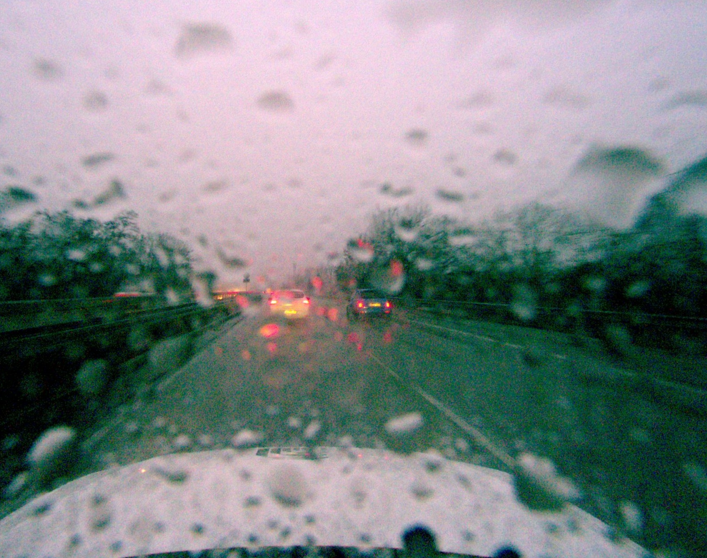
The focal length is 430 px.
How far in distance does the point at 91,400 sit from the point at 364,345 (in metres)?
13.3

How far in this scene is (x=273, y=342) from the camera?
16765mm

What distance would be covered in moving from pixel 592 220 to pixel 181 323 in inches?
710

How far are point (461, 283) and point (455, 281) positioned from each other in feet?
2.35

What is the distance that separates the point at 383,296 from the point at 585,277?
1204cm

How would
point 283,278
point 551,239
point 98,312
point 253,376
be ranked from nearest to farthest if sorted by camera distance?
point 253,376 → point 98,312 → point 283,278 → point 551,239

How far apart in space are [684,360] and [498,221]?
779 inches

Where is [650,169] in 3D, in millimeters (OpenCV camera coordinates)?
(10418, -3884, 17503)

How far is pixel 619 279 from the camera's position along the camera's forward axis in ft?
61.2

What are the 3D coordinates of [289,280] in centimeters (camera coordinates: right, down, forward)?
(-265, 7, 1713)

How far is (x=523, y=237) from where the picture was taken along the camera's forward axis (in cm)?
2863

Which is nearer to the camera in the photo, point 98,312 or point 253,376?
point 253,376

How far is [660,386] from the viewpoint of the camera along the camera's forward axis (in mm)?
7366

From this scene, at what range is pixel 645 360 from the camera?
971 centimetres

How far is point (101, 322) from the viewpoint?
8.72 metres

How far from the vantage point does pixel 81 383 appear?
608 centimetres

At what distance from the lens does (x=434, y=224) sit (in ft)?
149

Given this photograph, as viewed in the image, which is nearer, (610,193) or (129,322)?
(129,322)

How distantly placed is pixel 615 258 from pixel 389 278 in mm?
9852

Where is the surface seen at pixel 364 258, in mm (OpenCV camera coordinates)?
(339, -849, 18432)

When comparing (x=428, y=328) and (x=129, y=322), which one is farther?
(x=428, y=328)

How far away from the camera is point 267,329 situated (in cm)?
1667

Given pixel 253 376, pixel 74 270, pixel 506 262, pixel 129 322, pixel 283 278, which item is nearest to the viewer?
pixel 253 376
